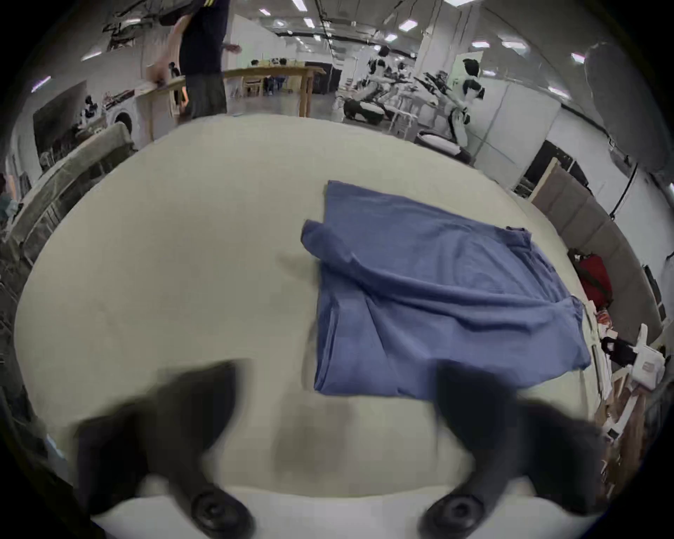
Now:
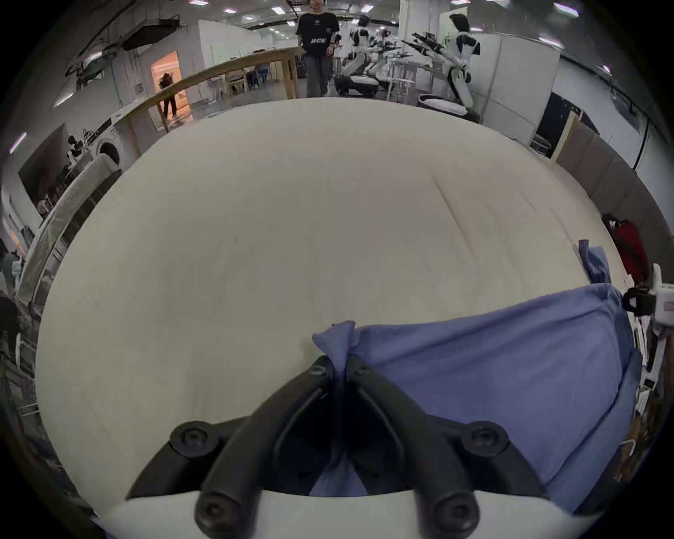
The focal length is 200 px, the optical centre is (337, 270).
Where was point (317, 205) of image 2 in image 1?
[321, 196]
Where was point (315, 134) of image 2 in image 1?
[324, 151]
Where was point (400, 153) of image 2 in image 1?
[384, 175]
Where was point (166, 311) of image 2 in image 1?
[205, 238]
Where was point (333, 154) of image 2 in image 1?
[335, 168]
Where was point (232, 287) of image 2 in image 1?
[262, 229]
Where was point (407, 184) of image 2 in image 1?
[383, 195]
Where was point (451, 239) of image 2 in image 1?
[405, 229]
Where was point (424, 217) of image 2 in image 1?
[389, 214]
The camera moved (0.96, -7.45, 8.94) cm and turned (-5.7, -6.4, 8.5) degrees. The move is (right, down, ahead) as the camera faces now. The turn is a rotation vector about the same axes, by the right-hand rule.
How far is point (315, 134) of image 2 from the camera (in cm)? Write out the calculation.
Match in image 1: (324, 151)
Lens distortion: too large to triangulate
Estimated depth ≈ 31.4 cm
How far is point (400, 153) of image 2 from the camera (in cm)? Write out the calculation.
Match in image 1: (384, 175)
Lens distortion: too large to triangulate
Estimated depth ≈ 27.3 cm
